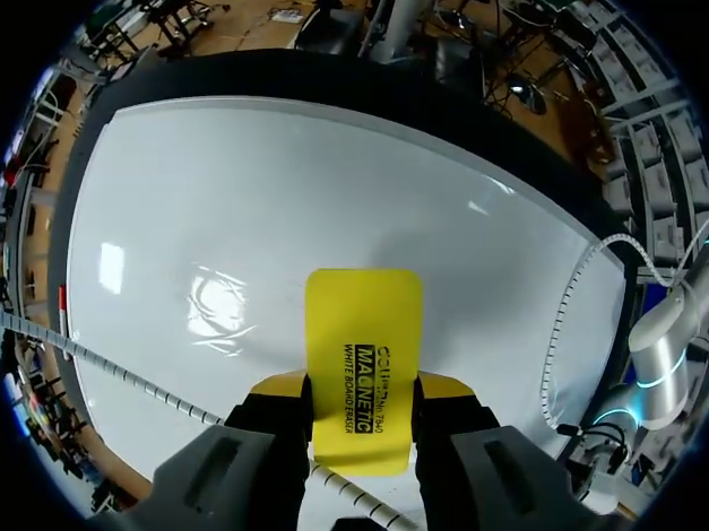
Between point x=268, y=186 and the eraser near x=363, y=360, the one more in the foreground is the eraser near x=363, y=360.
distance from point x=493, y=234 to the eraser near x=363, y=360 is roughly 16.4 centimetres
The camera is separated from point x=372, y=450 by 8.4 centimetres.
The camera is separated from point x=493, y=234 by 18.2 centimetres.
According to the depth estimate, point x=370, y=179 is 17.4 centimetres from the camera.
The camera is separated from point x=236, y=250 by 16.9 centimetres.
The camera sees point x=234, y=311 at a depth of 17.0 centimetres.
